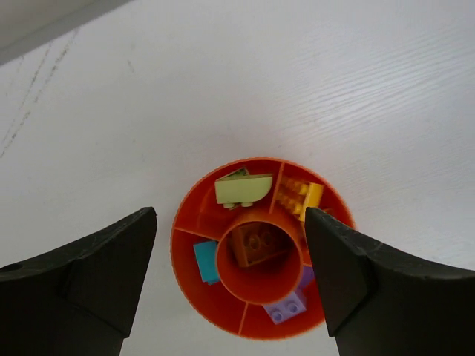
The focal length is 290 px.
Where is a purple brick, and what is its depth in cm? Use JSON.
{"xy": [292, 305], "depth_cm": 24.4}
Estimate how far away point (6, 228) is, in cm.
37.3
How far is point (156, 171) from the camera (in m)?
0.336
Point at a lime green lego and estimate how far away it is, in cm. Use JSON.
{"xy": [234, 188], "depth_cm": 23.7}
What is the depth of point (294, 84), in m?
0.306
